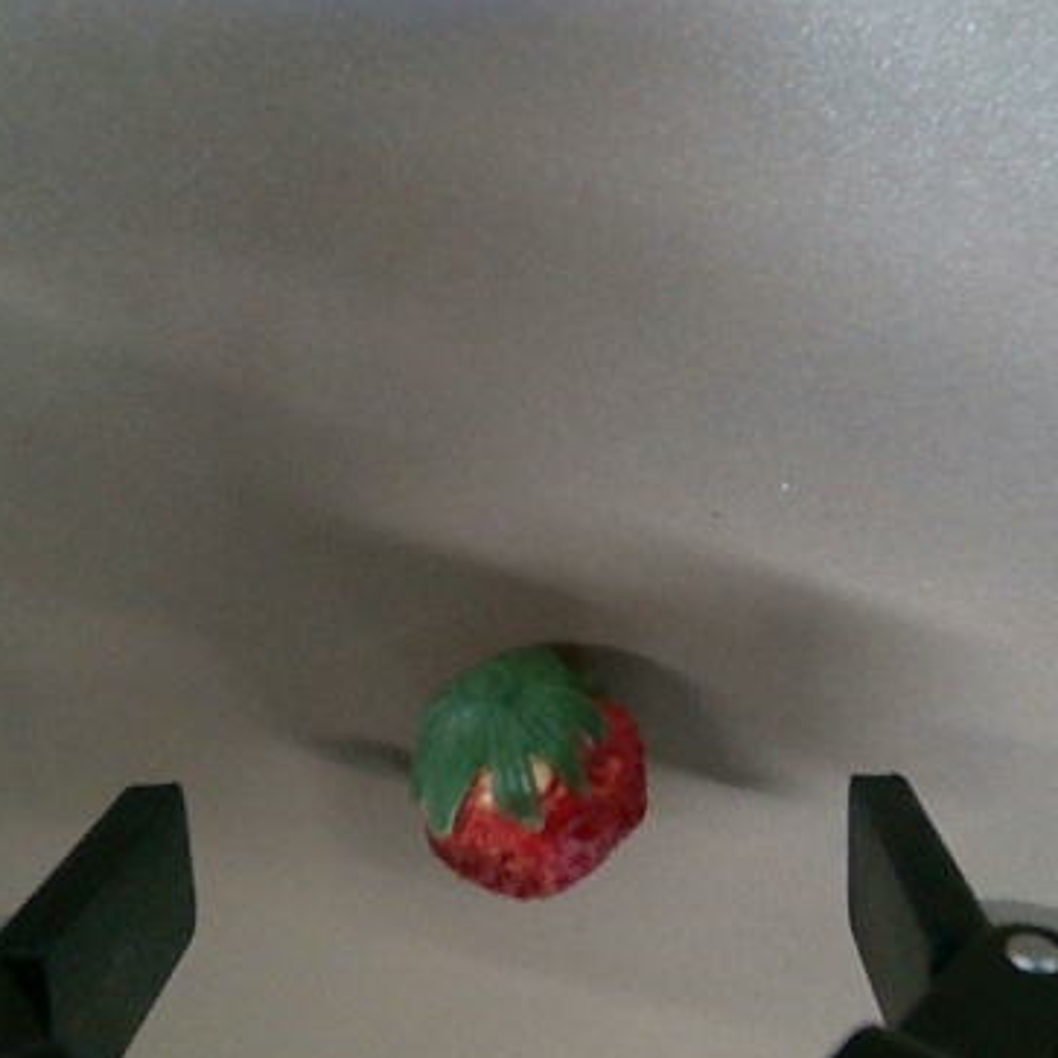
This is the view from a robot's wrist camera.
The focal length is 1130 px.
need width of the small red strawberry Roughly 3.1 cm.
